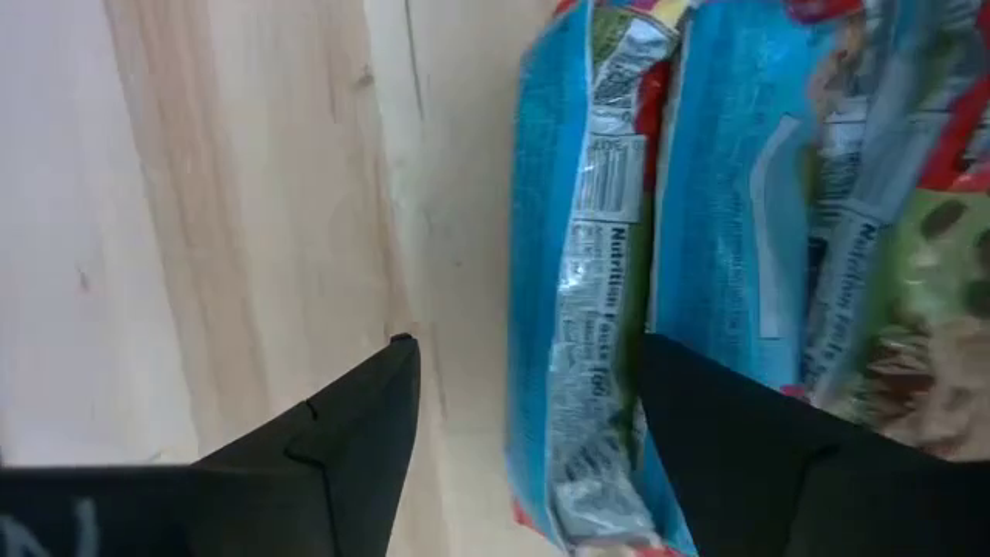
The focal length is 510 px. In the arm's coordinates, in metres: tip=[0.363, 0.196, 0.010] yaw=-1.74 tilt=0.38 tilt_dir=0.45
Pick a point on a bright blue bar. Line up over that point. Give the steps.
Bright blue bar: pixel (580, 294)
Going straight down, the gripper lands at: (541, 360)
Offset right in the image ≈ 0.008 m
Offset up in the image ≈ 0.016 m
Image right, in the arm's axes = (cos(yaw), sin(yaw)) = (cos(-1.74), sin(-1.74)) = (-0.168, -0.986)
Image up, in the arm's axes = (-sin(yaw), cos(yaw)) = (0.986, -0.168)
Move = offset right * image right + offset up * image up = 0.008 * (-0.168, -0.986) + 0.016 * (0.986, -0.168) = (0.014, -0.011) m
Target = tip + move = (0.363, 0.196) + (0.014, -0.011) = (0.377, 0.185) m
Distance to move = sqrt(0.014^2 + (-0.011)^2) = 0.018 m
Lined up before the move (within 0.02 m)? 0.018 < 0.02, so yes
